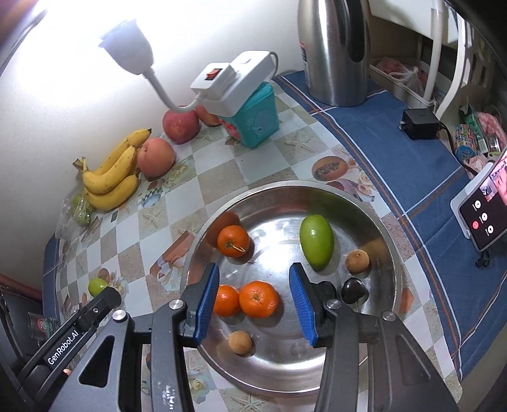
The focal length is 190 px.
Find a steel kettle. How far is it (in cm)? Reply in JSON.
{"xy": [331, 80], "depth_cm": 25.1}
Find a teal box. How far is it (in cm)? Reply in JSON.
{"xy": [256, 120], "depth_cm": 25.0}
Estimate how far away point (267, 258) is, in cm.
22.2
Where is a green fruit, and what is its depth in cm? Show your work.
Location: (316, 232)
Endpoints: (309, 215), (326, 266)
Apparent size = √((326 - 309)² + (266 - 215)²) = 54 px
True size ≈ 5.5 cm
Depth = focal length · true size / apparent size = 190 · 5.5 / 54 = 19.4 cm
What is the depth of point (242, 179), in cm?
27.3
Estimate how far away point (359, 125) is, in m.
0.258
